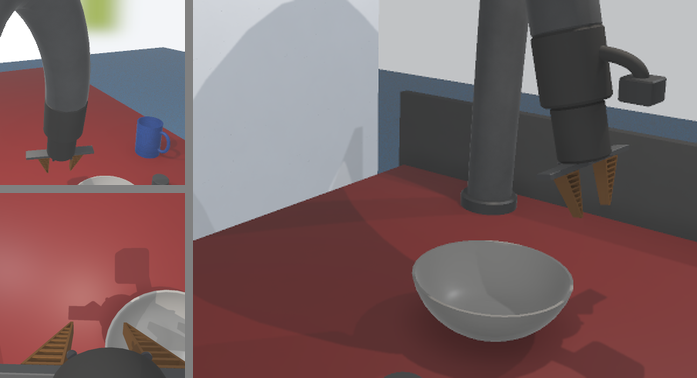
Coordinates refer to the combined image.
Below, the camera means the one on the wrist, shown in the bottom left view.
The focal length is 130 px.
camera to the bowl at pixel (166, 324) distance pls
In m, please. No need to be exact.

0.23 metres.

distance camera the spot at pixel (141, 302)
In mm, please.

211 millimetres.

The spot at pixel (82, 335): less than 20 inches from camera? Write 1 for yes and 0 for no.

1

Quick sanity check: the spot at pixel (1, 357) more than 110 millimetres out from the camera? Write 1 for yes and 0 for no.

1

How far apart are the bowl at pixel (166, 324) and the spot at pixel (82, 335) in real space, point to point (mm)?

147 millimetres.

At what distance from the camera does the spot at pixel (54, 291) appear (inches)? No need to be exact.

10 inches.

